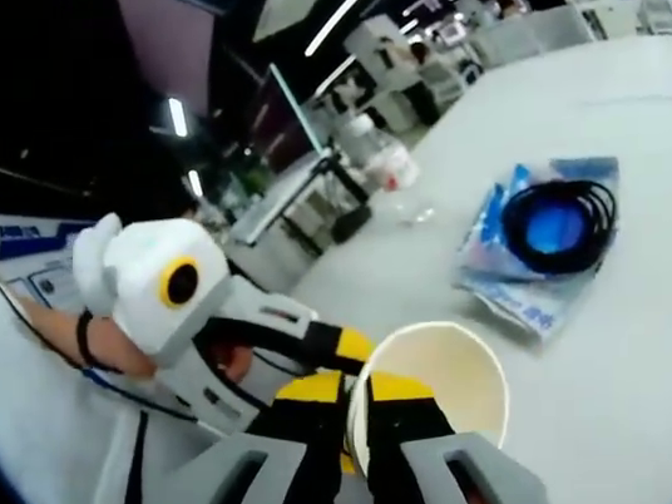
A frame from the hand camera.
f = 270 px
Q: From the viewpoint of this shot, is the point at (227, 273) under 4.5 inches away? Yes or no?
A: No.
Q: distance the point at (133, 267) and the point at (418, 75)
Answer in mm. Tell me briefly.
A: The point at (418, 75) lies at a distance from the point at (133, 267) of about 3411 millimeters.
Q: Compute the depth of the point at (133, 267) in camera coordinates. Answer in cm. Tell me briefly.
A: From the viewpoint of this photo, the point at (133, 267) is 9.7 centimeters away.
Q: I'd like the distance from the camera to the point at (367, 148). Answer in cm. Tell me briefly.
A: The point at (367, 148) sits 34.3 centimeters from the camera.
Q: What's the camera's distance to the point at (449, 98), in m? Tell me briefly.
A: The point at (449, 98) has a depth from the camera of 2.499 meters.
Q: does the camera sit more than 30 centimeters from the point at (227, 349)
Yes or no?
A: No.
